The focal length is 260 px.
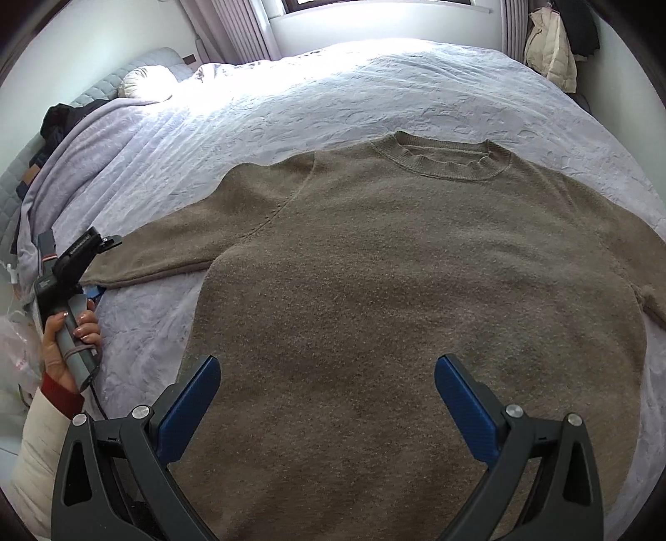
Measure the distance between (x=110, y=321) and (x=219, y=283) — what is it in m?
0.20

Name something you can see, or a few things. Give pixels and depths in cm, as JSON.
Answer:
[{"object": "bed", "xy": [291, 104], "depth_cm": 45.3}, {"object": "brown sweater", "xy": [416, 291], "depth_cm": 16.4}]

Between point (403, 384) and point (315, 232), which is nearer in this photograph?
point (403, 384)

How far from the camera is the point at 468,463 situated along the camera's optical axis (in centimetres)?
9.8

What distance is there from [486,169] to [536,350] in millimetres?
191

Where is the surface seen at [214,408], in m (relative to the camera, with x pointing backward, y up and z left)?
(-0.153, -0.088, 0.079)

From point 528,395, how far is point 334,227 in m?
0.19

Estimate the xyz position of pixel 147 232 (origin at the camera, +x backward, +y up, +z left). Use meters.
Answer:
(-0.328, 0.082, 0.284)

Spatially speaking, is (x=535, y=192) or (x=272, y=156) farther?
(x=272, y=156)

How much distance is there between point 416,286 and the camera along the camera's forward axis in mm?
166

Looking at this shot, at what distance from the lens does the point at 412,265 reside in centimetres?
17.6

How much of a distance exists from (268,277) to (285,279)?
0.02 meters

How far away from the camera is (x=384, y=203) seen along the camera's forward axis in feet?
0.71

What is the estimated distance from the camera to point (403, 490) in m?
0.10

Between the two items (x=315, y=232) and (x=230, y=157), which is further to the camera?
(x=230, y=157)

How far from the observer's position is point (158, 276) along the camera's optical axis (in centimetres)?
25.6

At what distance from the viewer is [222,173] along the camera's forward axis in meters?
0.35

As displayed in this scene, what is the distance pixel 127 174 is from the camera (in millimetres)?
561
